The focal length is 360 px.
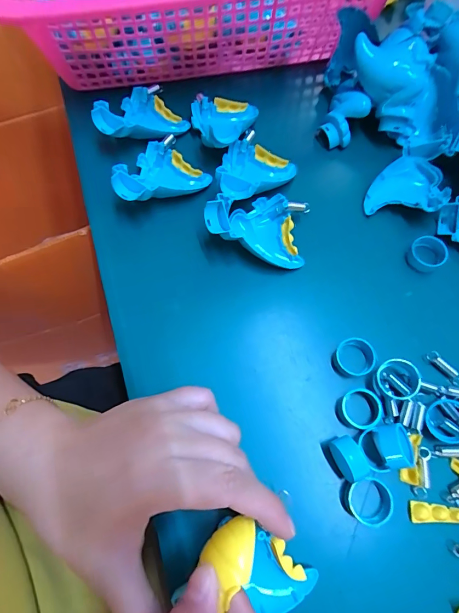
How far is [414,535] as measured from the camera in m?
0.215

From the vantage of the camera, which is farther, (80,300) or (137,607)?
(80,300)

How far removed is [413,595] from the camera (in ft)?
0.694

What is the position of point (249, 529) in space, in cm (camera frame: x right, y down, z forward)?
(1.0, 11.4, 18.6)

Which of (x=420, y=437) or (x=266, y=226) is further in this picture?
(x=266, y=226)

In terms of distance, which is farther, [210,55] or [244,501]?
[210,55]

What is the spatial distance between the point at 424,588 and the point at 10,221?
2.783 feet

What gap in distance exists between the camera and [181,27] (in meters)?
0.283

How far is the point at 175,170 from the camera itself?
30.1 cm

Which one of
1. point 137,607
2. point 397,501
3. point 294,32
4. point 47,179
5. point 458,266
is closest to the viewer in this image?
point 137,607

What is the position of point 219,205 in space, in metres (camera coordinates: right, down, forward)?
(-0.007, -0.072, 0.258)

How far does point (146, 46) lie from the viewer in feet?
0.958

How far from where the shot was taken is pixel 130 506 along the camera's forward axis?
171 mm

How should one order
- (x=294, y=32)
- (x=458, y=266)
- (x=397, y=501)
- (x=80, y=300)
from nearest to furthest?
1. (x=397, y=501)
2. (x=458, y=266)
3. (x=294, y=32)
4. (x=80, y=300)

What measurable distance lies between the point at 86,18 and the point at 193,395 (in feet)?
0.891

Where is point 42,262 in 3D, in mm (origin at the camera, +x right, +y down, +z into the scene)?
(-192, -45, 374)

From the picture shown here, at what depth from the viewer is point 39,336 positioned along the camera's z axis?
52.6cm

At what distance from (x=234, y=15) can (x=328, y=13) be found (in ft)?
0.262

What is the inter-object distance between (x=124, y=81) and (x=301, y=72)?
0.167m

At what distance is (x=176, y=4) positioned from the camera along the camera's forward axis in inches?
9.85

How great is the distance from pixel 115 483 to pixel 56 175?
2.225 feet

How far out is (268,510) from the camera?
0.588 ft
